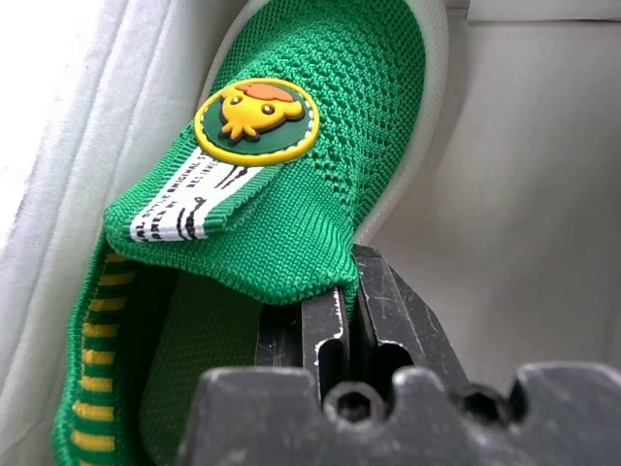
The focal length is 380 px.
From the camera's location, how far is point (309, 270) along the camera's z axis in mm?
64

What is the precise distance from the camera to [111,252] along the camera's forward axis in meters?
0.081

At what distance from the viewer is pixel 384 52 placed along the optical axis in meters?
0.090

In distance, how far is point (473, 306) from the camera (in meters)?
0.118

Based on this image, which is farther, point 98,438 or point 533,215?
point 533,215

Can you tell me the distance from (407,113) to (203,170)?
51 mm

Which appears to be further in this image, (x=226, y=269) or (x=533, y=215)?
(x=533, y=215)

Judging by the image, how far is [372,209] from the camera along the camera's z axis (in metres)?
0.093

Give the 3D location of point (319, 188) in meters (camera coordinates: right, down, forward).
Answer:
(0.003, -0.009, 0.080)

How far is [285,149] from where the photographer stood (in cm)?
7.9

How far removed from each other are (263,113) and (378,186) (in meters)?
0.032

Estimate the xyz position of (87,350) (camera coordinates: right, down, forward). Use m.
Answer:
(-0.044, 0.024, 0.077)

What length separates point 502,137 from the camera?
4.68 inches

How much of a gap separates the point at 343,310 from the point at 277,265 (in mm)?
13

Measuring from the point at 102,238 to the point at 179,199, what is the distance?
0.023 meters

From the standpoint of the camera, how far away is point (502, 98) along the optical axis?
4.70 inches

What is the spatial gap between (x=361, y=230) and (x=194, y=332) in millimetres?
45

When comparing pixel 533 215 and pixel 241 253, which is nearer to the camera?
pixel 241 253

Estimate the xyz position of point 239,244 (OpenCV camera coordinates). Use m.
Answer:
(-0.012, 0.002, 0.067)

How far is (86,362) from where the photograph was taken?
77 mm
